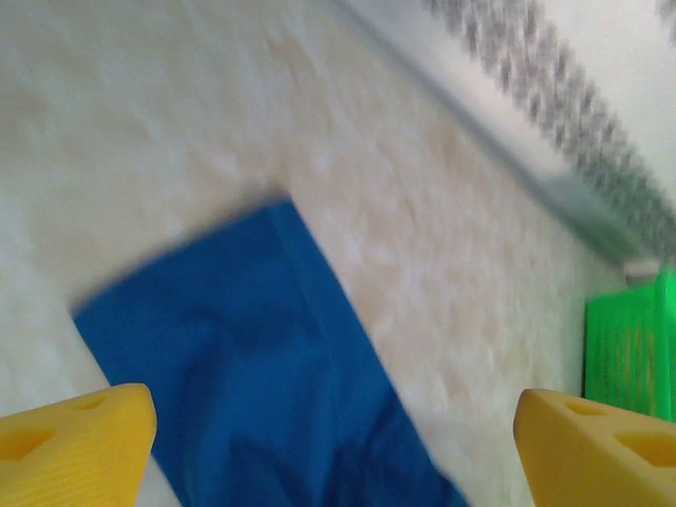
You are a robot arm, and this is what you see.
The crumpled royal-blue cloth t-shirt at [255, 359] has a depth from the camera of 24.6 cm.
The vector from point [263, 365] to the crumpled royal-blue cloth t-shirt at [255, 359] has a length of 0.6 cm.
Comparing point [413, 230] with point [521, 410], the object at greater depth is point [413, 230].
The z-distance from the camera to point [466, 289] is 40.7 cm.
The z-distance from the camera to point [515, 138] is 48.4 cm.
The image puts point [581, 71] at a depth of 38.5 cm.
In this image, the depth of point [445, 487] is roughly 31.4 cm.
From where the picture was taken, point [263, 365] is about 24.7 cm away.
